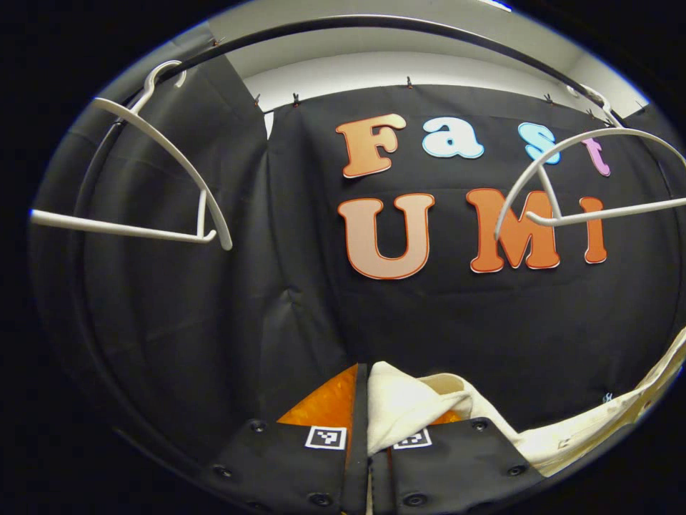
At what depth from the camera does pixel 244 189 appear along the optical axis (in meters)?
0.692

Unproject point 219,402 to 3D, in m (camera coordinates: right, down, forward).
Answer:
(-0.324, 0.399, 0.394)

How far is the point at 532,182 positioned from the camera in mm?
543

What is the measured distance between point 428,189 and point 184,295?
0.766 meters

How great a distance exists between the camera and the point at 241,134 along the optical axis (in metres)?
0.676

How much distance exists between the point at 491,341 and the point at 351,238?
0.612 m

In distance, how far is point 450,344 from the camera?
627 millimetres

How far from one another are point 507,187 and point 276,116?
3.503 feet

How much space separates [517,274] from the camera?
0.559 meters

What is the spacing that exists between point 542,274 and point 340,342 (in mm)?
775

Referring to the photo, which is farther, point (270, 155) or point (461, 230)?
point (270, 155)

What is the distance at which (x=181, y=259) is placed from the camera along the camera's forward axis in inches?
16.65

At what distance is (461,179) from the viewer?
0.644 m

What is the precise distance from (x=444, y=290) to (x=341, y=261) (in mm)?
362

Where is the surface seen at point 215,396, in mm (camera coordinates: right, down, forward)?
(-327, 378, 394)

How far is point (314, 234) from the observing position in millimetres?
842

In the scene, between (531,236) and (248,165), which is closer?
(531,236)

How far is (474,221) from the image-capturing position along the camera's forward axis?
0.616 meters

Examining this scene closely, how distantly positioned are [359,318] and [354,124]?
0.843m

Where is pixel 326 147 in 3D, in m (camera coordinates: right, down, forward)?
(-0.077, -0.486, 0.801)
